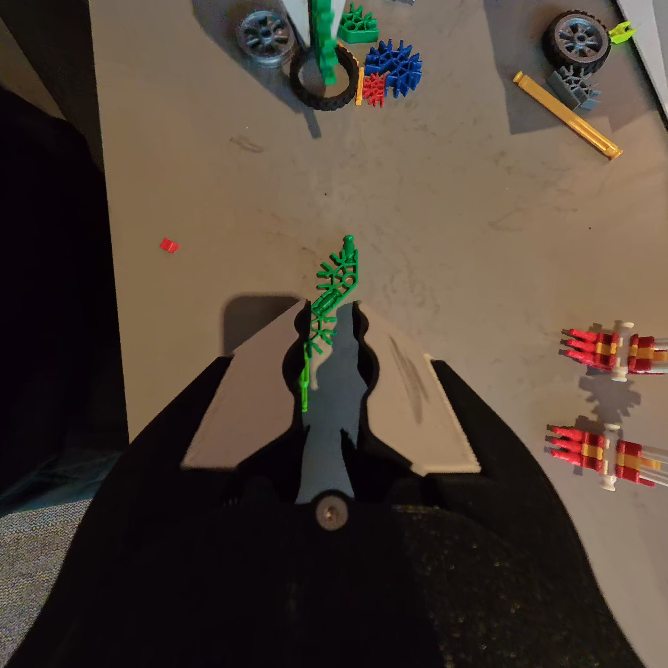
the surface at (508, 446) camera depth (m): 0.068
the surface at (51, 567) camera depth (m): 0.766
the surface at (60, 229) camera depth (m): 0.200
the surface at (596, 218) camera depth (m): 0.183
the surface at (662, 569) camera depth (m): 0.155
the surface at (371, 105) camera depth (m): 0.185
